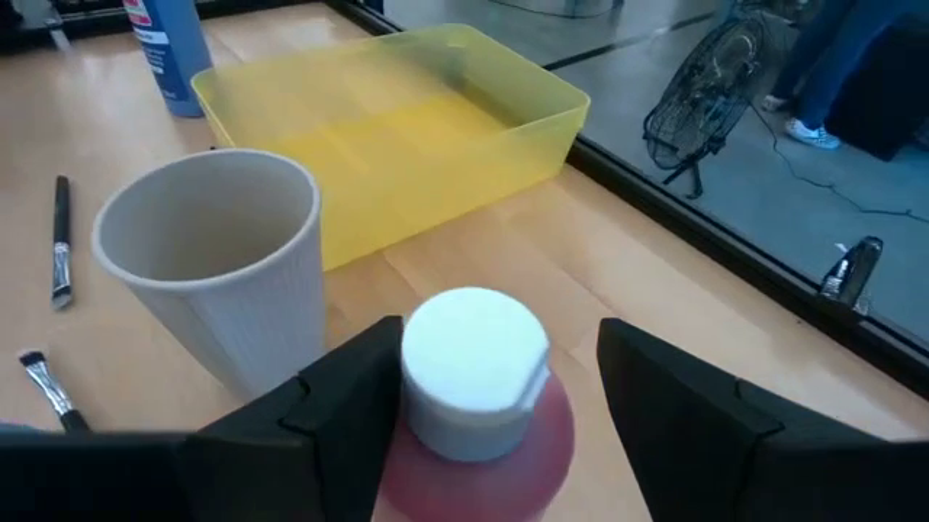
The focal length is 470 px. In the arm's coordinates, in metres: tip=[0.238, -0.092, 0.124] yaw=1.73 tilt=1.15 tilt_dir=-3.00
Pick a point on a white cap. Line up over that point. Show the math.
White cap: pixel (421, 361)
Spot straight below the gripper: (508, 337)
Error right in the image ≈ -0.018 m
Error up in the image ≈ -0.018 m
Image right, in the arm's axes = (cos(yaw), sin(yaw)) = (cos(1.73), sin(1.73)) = (-0.159, 0.987)
Image up, in the arm's axes = (-sin(yaw), cos(yaw)) = (-0.987, -0.159)
Move = error right * image right + error up * image up = -0.018 * (-0.159, 0.987) + (-0.018) * (-0.987, -0.159) = (0.021, -0.015) m
New position = tip + move = (0.238, -0.092) + (0.021, -0.015) = (0.259, -0.107) m
Length of the move = sqrt(0.021^2 + (-0.015)^2) = 0.026 m
Lined up before moving (within 0.02 m)? 0.026 >= 0.02, so no
